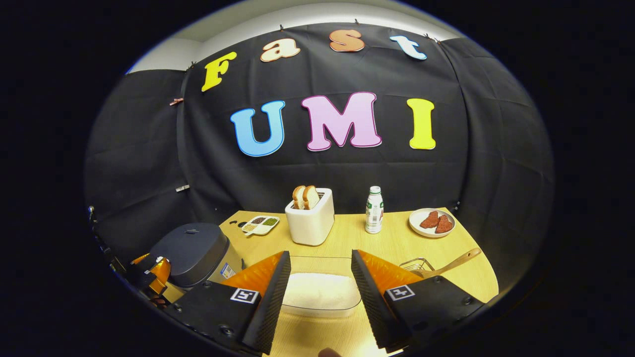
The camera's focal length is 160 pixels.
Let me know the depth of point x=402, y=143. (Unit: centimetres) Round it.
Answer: about 70 centimetres
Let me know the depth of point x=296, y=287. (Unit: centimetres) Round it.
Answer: about 32 centimetres
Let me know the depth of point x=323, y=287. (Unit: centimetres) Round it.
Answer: about 31 centimetres
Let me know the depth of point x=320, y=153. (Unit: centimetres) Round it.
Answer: about 76 centimetres
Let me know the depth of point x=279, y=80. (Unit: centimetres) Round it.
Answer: about 65 centimetres
